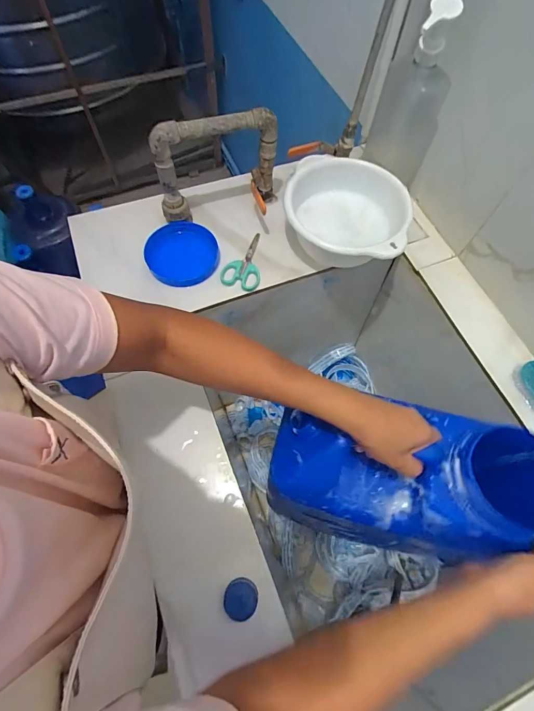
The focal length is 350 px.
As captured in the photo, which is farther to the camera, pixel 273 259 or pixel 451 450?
pixel 273 259

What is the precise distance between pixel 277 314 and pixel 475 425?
378mm

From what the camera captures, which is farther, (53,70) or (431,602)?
(53,70)

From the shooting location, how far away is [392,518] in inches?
16.37

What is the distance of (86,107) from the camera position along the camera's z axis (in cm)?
139.2

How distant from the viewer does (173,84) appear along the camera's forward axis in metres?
1.370

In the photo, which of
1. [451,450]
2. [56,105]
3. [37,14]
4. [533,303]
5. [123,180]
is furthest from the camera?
[123,180]

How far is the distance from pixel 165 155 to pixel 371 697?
656mm

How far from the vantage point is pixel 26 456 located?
0.219 metres

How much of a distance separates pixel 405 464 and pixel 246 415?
552 mm

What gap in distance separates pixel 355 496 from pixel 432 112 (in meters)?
0.580

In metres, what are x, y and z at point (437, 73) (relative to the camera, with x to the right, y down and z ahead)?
(0.241, -0.399, 0.494)

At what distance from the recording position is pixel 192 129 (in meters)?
0.499

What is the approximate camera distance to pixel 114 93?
4.502 feet

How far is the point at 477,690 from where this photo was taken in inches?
16.72

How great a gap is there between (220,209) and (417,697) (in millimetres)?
778

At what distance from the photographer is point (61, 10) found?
1.175 metres

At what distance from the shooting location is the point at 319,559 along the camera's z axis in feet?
2.529

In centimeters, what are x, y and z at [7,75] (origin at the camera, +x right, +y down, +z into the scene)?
(-95.9, -103.7, 131.3)

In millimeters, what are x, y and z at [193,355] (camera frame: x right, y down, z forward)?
(-70, 0, 341)

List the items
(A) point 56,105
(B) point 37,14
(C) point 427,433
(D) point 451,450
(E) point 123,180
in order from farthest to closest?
1. (E) point 123,180
2. (A) point 56,105
3. (B) point 37,14
4. (D) point 451,450
5. (C) point 427,433

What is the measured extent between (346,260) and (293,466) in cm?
34.8

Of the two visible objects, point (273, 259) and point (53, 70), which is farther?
point (53, 70)
